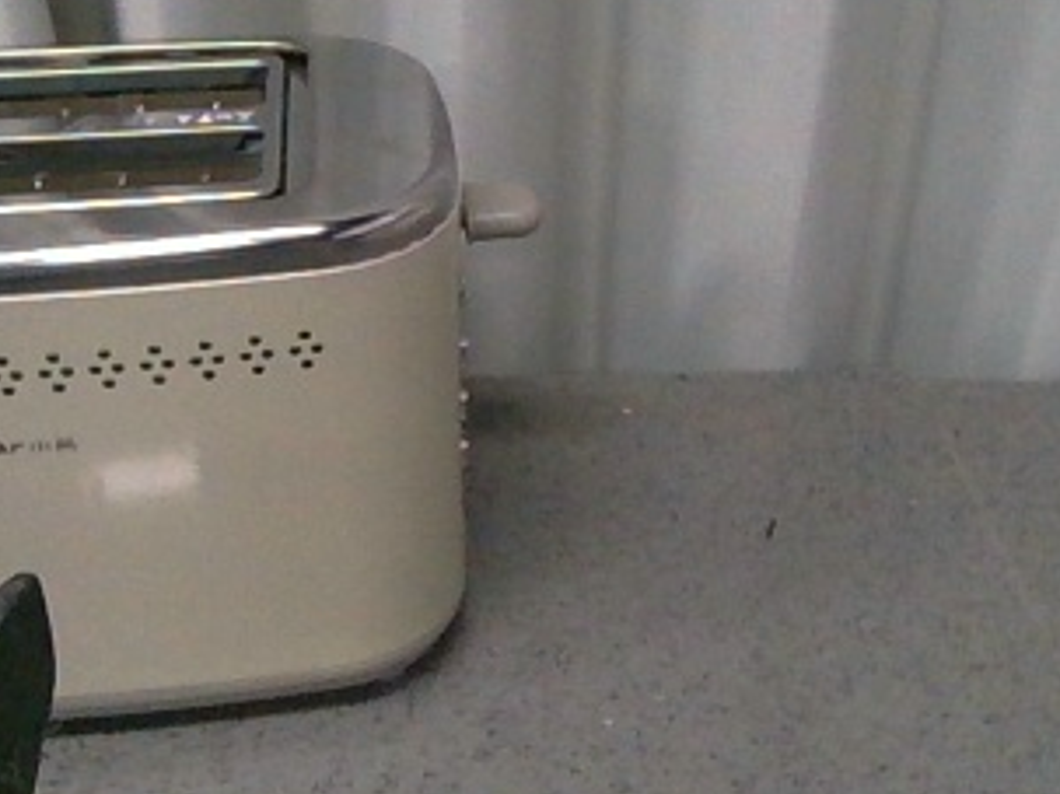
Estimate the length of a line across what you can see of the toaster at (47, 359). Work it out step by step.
Physical size ≈ 21.6 cm
Opposite edges: (32, 50), (65, 713)
Apparent size = √((65 - 32)² + (713 - 50)²) = 664 px
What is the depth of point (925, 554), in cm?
52.3
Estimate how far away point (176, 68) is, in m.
0.46
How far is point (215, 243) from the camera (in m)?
0.36
